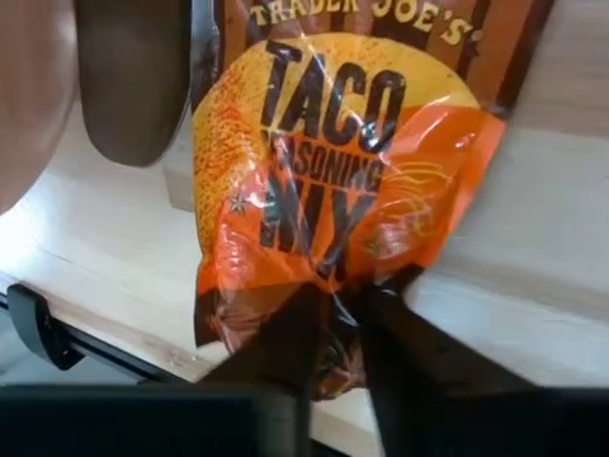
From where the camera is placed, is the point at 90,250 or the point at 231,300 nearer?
the point at 231,300

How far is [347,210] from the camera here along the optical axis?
0.309 feet

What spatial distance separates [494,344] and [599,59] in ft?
0.233

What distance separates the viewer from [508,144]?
8.5cm

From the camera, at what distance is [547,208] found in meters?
0.088

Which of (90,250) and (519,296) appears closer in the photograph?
(519,296)

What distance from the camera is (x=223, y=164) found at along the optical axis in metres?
0.101

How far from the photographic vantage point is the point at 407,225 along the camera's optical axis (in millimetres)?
93

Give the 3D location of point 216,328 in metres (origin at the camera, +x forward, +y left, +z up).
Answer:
(0.113, 0.024, -0.028)

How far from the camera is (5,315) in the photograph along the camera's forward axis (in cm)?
24.3

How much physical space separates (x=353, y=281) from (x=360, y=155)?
0.099ft

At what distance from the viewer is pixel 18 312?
0.223 metres

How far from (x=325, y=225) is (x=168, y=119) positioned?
0.056 meters

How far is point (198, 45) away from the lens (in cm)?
9.8

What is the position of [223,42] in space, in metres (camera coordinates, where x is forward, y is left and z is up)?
(0.094, 0.018, 0.042)

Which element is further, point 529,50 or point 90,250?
point 90,250

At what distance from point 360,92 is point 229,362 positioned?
5.9cm

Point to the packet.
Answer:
[326,298]
